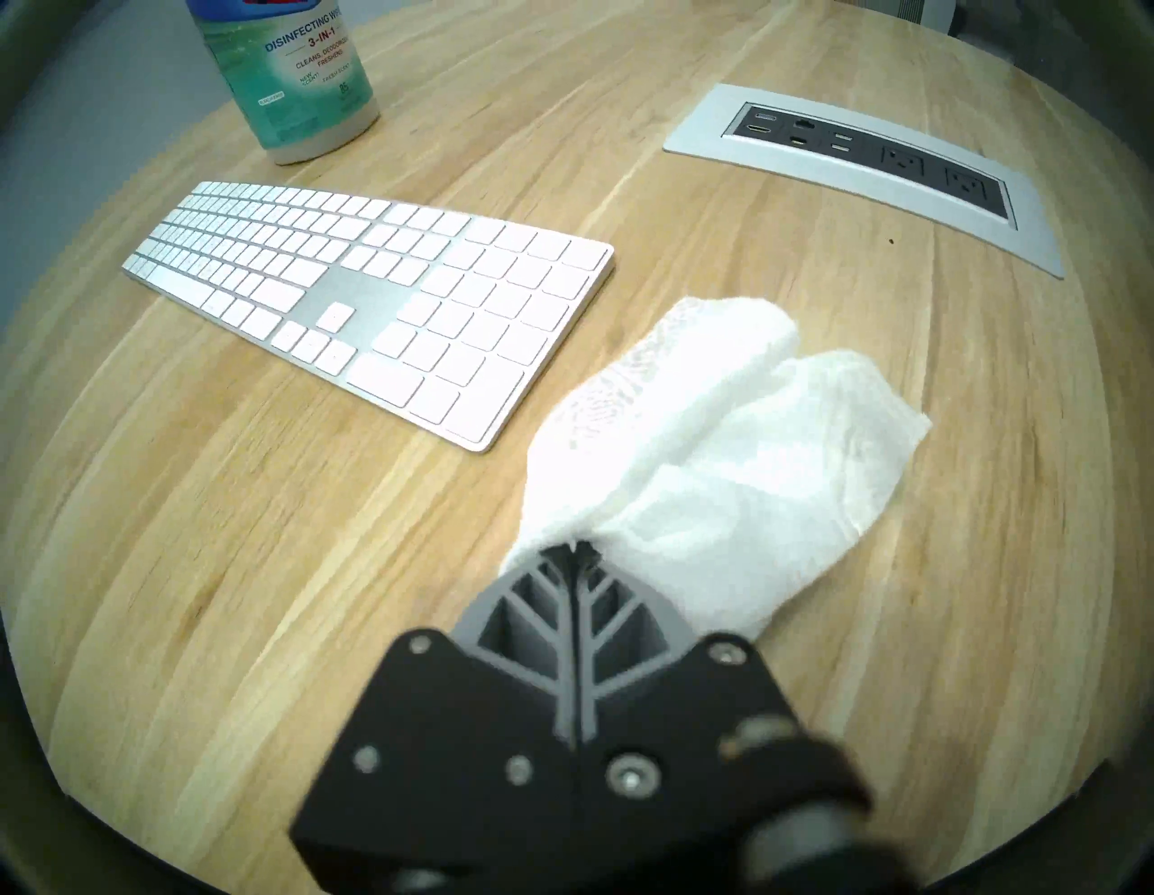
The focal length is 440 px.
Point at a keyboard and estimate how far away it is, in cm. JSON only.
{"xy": [434, 312], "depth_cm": 19.4}
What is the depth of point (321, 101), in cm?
28.8
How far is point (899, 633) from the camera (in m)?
0.11
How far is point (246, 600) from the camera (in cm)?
14.3
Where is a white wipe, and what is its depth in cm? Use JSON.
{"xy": [723, 464], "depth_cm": 13.1}
